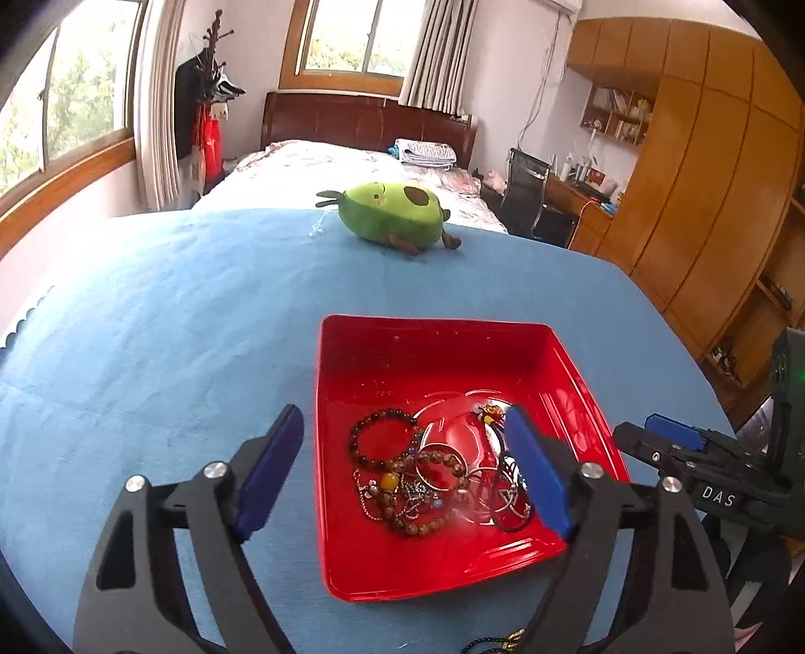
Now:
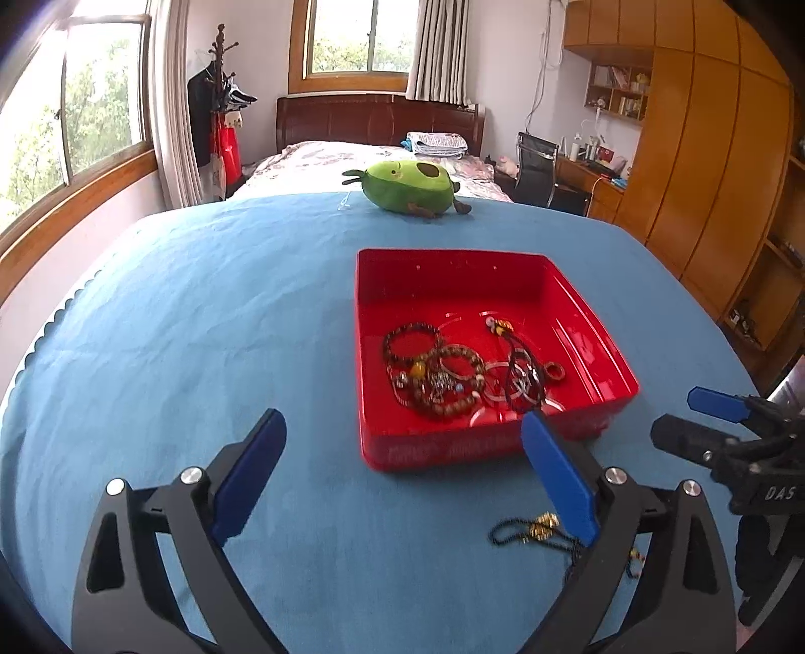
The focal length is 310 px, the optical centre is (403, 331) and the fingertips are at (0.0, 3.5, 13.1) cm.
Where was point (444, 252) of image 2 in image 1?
[429, 322]
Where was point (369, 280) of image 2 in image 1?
[334, 353]
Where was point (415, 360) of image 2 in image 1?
[387, 467]
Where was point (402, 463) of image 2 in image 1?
[367, 598]
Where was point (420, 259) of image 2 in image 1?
[400, 329]
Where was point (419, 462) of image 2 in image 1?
[387, 597]
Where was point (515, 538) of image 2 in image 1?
[487, 652]
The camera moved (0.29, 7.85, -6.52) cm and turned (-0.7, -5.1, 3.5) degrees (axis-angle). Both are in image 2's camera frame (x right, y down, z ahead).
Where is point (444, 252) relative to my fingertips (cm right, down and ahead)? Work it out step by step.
Same point in image 1: (429, 322)
Lens distortion: small
Without the rotation = (429, 322) rotated by (0.7, 5.1, -3.5) degrees = (456, 316)
Shift in y = 316 - 252 = 64 px
Pixels from centre = 316 - 331 = -15 px
Depth = (focal length · move down - pixels from centre · move ahead) / shift = (310 · 7.85 - (-15) · (-6.52)) / 64 = (2433.5 - 97.8) / 64 = 2335.7 / 64 = 36.5 cm
Right of the camera ≈ 4.9 cm
Down from the camera ≈ -9.5 cm
Offset = (right, down, depth) - fingertips = (4.9, -9.5, 36.5) - (0.0, 3.5, 13.1) = (4.9, -13.0, 23.4) cm
Is that point where the fingertips would close? no
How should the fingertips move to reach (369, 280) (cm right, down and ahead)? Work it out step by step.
Same point in image 1: (334, 353)
Lens distortion: small
Without the rotation = (334, 353) rotated by (0.7, 5.1, -3.5) degrees = (364, 352)
Shift in y = 352 - 280 = 72 px
Pixels from centre = 352 - 331 = 21 px
Depth = (focal length · move down - pixels from centre · move ahead) / shift = (310 · 7.85 - 21 · (-6.52)) / 72 = (2433.5 - (-136.92)) / 72 = 2570.42 / 72 = 35.7 cm
Right of the camera ≈ -4.1 cm
Down from the camera ≈ -5.9 cm
Offset = (right, down, depth) - fingertips = (-4.1, -5.9, 35.7) - (0.0, 3.5, 13.1) = (-4.1, -9.4, 22.6) cm
Is that point where the fingertips would close? no
